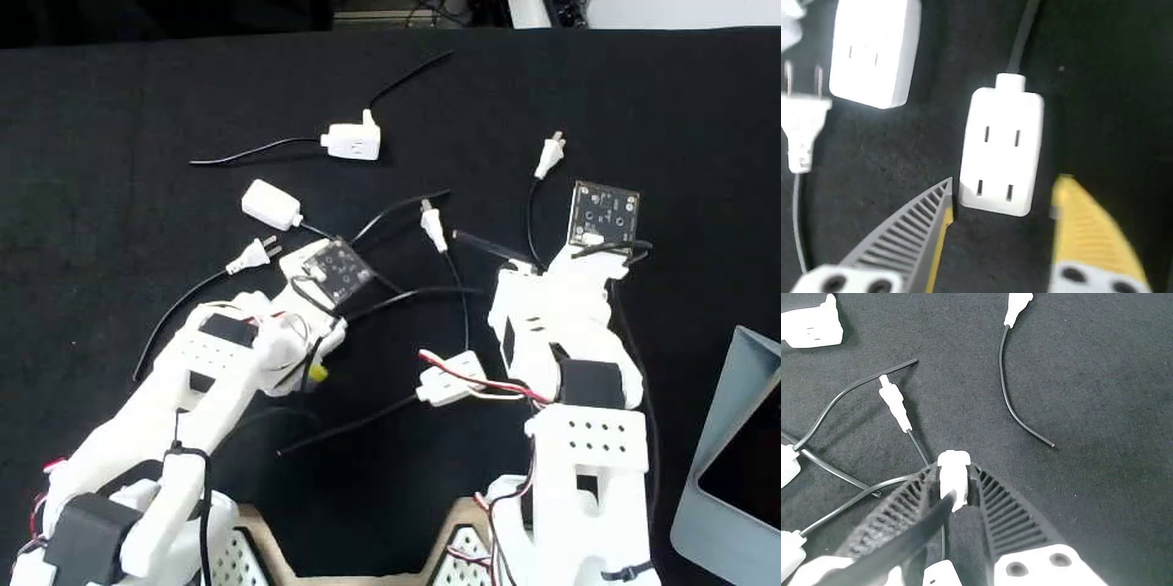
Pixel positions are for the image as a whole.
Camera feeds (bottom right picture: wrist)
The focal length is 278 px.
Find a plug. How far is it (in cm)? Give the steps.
Position in the image: (953, 459)
Edge pixels: (939, 481), (967, 481)
Size in the image = 967 - 939 = 28 px
True size ≈ 1.3 cm
Distance from the camera = focal length · true size / size in the image = 278 · 1.3 / 28 = 12.9 cm
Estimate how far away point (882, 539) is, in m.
0.084
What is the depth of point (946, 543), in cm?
20.1
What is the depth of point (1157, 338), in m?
0.229
